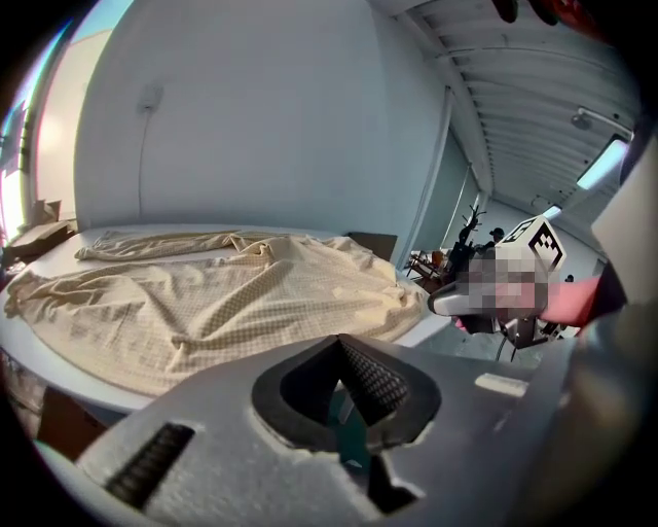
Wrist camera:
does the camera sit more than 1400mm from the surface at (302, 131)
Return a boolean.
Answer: False
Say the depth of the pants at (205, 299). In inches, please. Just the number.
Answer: 7.3
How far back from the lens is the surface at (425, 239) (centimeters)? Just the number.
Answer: 208.6
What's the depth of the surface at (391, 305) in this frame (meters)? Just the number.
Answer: 0.244
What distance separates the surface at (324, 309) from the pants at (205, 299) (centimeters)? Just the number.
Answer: 17.8
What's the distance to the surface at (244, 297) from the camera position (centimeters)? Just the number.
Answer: 20.3
